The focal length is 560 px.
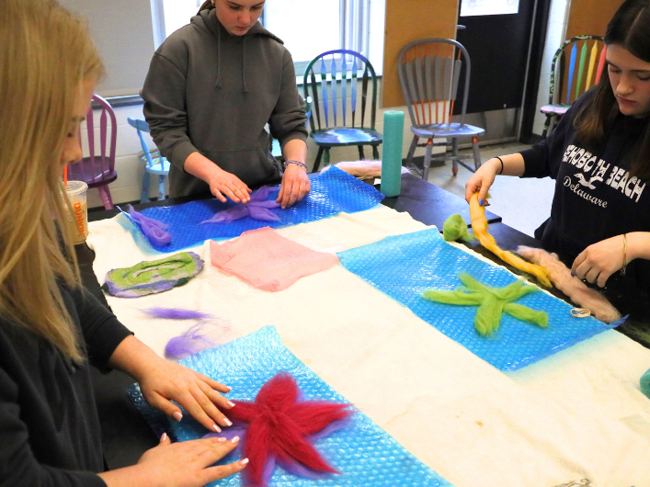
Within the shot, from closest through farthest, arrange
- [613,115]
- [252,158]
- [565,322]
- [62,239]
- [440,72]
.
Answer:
[62,239] → [565,322] → [613,115] → [252,158] → [440,72]

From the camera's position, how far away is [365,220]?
1.77 metres

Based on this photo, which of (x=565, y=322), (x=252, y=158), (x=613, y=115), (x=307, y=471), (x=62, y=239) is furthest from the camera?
(x=252, y=158)

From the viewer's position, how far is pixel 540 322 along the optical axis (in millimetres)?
1219

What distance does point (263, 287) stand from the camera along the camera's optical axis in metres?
1.39

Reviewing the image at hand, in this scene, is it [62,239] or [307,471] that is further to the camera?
[62,239]

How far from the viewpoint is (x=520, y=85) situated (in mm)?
5107

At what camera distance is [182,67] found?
6.04ft

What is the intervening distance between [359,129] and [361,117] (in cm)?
20

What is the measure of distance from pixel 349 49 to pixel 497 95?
1.53 m

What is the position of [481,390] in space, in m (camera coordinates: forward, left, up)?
(1.02, -0.28, -0.27)

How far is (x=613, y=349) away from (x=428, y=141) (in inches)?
120

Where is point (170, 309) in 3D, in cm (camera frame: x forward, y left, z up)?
(128, 36, -15)

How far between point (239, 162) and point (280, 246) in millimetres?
553

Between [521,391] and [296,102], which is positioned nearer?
[521,391]

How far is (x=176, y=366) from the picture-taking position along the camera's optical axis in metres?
0.97

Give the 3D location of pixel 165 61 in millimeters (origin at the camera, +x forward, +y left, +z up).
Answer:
(1815, 520, 593)

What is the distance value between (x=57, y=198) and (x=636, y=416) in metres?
0.98

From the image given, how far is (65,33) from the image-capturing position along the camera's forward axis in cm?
61

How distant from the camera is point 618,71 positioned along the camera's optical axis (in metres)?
1.43

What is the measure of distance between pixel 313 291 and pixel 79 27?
857mm

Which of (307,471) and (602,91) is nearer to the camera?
(307,471)

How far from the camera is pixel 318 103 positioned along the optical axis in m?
4.03
